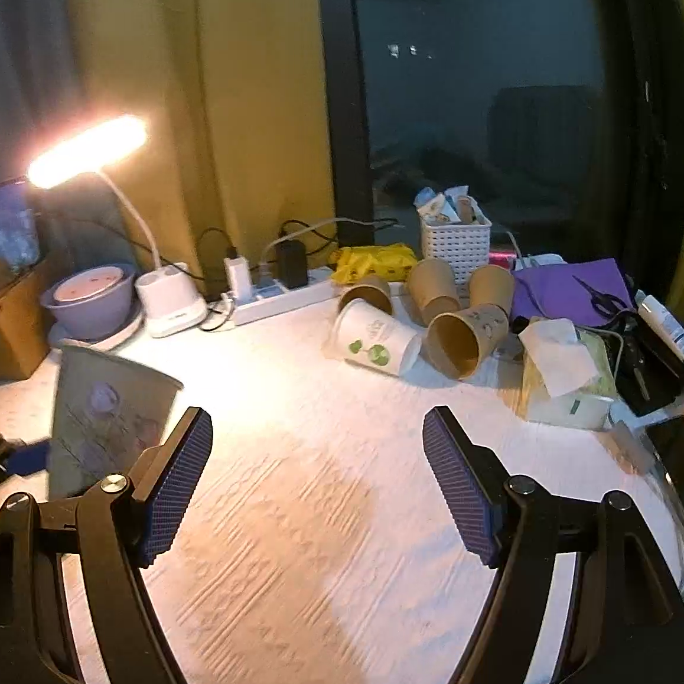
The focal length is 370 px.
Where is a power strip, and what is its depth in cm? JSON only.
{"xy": [274, 299], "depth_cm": 53.5}
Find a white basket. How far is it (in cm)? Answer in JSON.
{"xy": [462, 246], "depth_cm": 48.6}
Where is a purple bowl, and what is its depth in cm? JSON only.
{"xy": [94, 318], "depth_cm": 46.1}
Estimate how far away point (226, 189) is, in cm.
51.2
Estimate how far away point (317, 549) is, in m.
0.23
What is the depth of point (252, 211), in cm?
53.6
